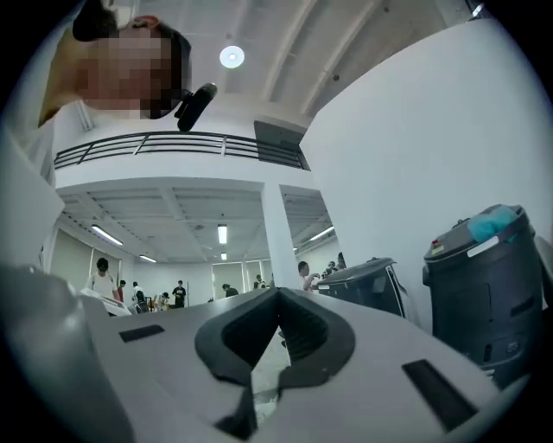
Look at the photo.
Prompt: If I'm looking through this camera, how far away is the spot at pixel (178, 158)?
[A] 1.39m [B] 2.47m
Response: A

Prompt: If I'm looking through this camera, how far away is the spot at pixel (202, 191)?
[A] 3.67m [B] 1.04m [C] 1.95m [D] 6.90m
Response: C

Prompt: If I'm looking through this camera, how far away is the spot at pixel (295, 269)?
[A] 1.34m [B] 2.67m
Response: A

Prompt: If I'm looking through this camera, how far away is the spot at pixel (262, 188)?
[A] 1.83m [B] 0.38m [C] 1.08m [D] 0.64m
Response: A

Prompt: If I'm looking through this camera, how far away is the spot at pixel (318, 147)?
[A] 1.27m [B] 2.13m
Response: B

Prompt: If I'm looking through this camera, how far away is the spot at pixel (269, 199)?
[A] 1.64m [B] 4.29m [C] 6.95m [D] 2.65m
Response: A

